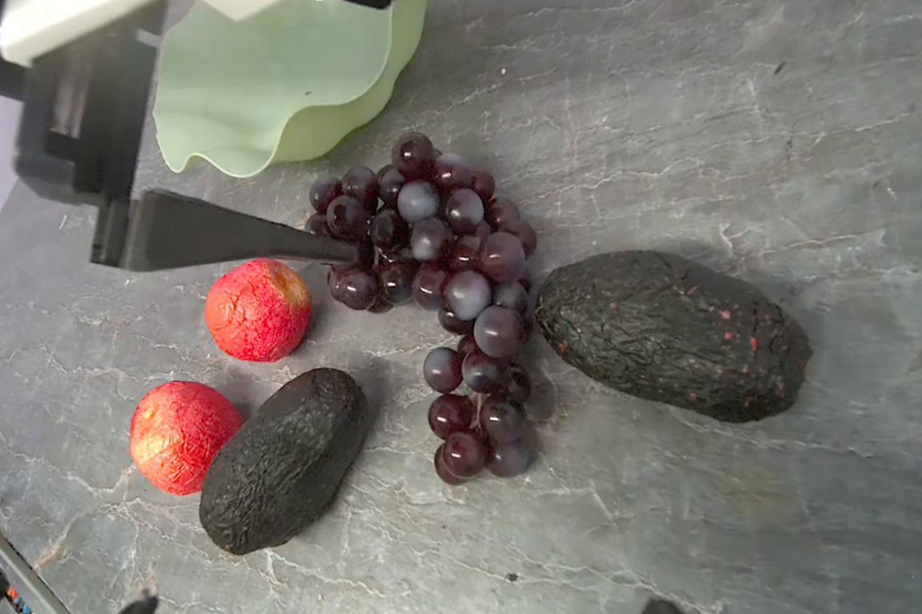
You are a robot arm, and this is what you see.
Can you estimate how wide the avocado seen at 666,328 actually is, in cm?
Looks like 4 cm.
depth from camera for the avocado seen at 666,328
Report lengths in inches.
It's 7 in away.
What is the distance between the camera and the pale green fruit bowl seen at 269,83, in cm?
Around 42 cm.
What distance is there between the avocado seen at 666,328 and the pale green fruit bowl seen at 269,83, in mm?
Close to 342 mm.
